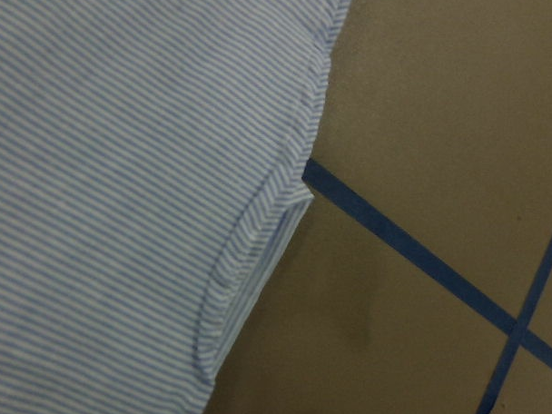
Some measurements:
> Compute the norm of the vector from point <201, 106> to point <456, 325>. Measure in m.
0.160 meters.
> Calculate the distance from point <448, 20> to point <344, 377>. Measure in m.
0.176 meters.
> What depth would a depth sensor at the camera report for point <344, 377>? Measure in m.
0.180 meters.
> Guess how far point <54, 85> is from the lens. Measure in m.
0.130 meters.
> I'd like to know the distance between point <325, 192> and point <351, 319>. Measure in m.
0.056 meters.
> How far is point <456, 325> from where the picture was taken? Measure in m.
0.207 meters.
> farther from camera: point <201, 106> than point <448, 20>? True or false?
False.
